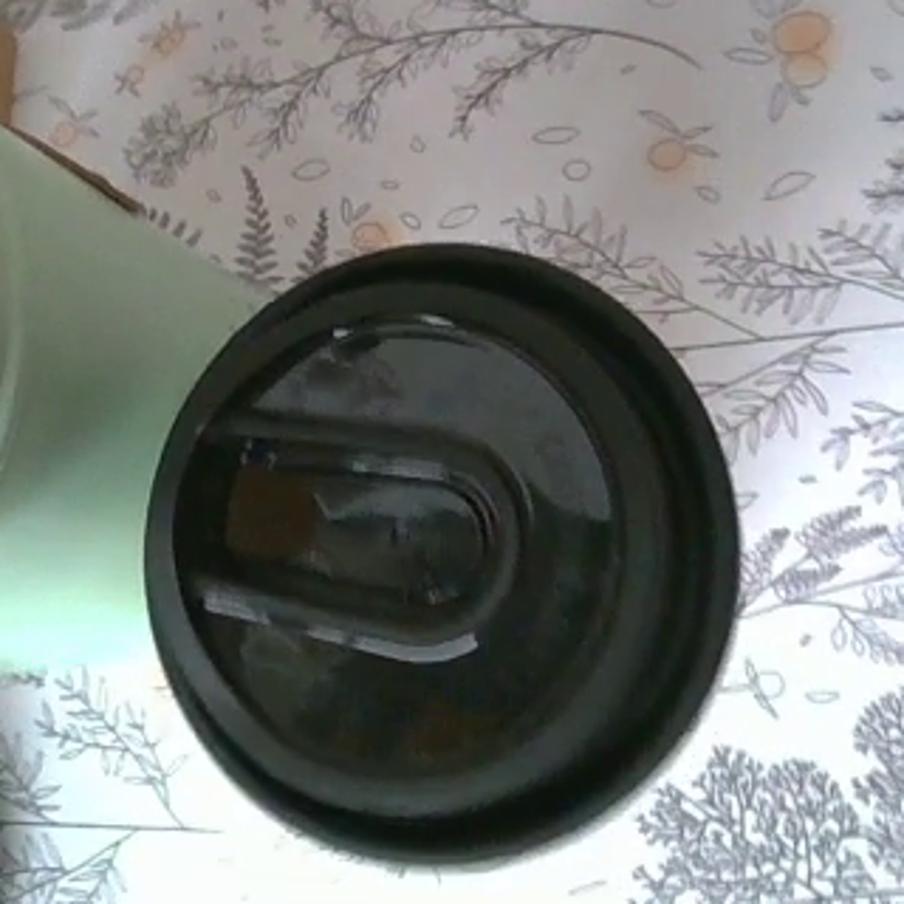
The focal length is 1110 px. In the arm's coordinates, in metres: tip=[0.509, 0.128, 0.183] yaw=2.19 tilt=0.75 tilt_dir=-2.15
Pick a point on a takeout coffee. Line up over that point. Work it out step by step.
Takeout coffee: at (447, 555)
Where the gripper would land: (518, 744)
Error right in the image ≈ -0.008 m
Error up in the image ≈ 0.024 m
Image right, in the arm's axes = (cos(yaw), sin(yaw)) = (cos(2.19), sin(2.19)) = (-0.580, 0.814)
Image up, in the arm's axes = (-sin(yaw), cos(yaw)) = (-0.814, -0.580)
Move = error right × image right + error up × image up = -0.008 × (-0.580, 0.814) + 0.024 × (-0.814, -0.580) = (-0.015, -0.020) m
New position = tip + move = (0.509, 0.128) + (-0.015, -0.020) = (0.494, 0.108) m
Length of the move = √((-0.015)² + (-0.020)²) = 0.025 m
Lined up already (within 0.02 m)? 0.025 ≥ 0.02, so no
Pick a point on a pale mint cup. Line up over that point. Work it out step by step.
Pale mint cup: at (9, 512)
Where the gripper would land: (518, 744)
Error right in the image ≈ -0.071 m
Error up in the image ≈ 0.032 m
Image right, in the arm's axes = (cos(yaw), sin(yaw)) = (cos(2.19), sin(2.19)) = (-0.580, 0.814)
Image up, in the arm's axes = (-sin(yaw), cos(yaw)) = (-0.814, -0.580)
Move = error right × image right + error up × image up = -0.071 × (-0.580, 0.814) + 0.032 × (-0.814, -0.580) = (0.015, -0.076) m
New position = tip + move = (0.509, 0.128) + (0.015, -0.076) = (0.524, 0.052) m
Length of the move = √(0.015² + (-0.076)²) = 0.077 m
Lined up already (within 0.02 m)? 0.077 ≥ 0.02, so no
